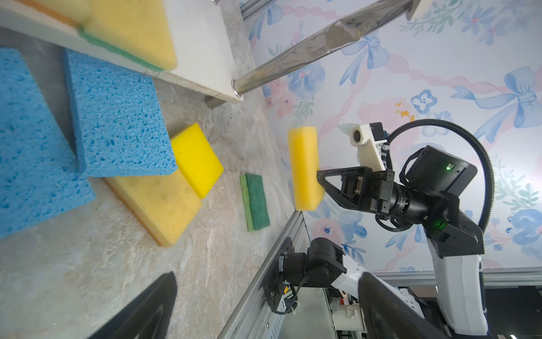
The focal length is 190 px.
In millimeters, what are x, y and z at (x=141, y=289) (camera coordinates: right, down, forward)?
(-131, 113, 198)

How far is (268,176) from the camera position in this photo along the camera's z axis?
55.0 centimetres

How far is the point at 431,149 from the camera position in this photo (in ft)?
0.974

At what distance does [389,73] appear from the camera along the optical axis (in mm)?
588

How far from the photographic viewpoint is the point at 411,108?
0.580 meters

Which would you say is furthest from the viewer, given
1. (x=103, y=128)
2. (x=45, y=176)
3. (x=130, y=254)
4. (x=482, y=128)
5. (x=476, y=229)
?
(x=482, y=128)

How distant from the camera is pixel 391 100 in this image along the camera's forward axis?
1.955 feet

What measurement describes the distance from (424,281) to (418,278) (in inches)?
0.75

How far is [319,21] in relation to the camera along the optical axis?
64.4 cm

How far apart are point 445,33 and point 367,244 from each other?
645mm

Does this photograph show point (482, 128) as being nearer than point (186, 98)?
No

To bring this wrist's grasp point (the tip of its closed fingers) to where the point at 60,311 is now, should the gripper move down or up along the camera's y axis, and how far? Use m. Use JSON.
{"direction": "down", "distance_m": 0.047}

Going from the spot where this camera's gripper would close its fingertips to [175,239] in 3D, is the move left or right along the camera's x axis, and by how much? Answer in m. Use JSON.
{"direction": "left", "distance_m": 0.106}

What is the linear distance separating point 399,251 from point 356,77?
22.86 inches

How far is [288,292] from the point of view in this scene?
0.496 metres

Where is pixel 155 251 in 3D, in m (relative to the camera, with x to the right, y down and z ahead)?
(-0.129, 0.084, 0.219)

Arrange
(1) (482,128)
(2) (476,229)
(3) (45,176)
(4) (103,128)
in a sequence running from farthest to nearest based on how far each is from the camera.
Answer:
1. (1) (482,128)
2. (2) (476,229)
3. (4) (103,128)
4. (3) (45,176)

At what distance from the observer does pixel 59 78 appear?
0.577 ft

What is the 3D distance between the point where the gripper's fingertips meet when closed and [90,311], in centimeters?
17.2

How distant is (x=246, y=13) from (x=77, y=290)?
2.770 feet

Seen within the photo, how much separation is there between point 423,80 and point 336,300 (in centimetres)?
85.9

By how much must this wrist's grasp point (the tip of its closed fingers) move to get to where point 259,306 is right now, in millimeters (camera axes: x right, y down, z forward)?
(-12, 192, 280)

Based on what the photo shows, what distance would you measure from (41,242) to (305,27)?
80.2cm

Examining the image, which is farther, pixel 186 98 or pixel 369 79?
pixel 369 79

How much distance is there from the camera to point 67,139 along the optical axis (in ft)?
0.562

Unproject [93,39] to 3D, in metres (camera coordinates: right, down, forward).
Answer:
(-0.132, -0.096, 0.145)

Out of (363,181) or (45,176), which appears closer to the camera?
(45,176)
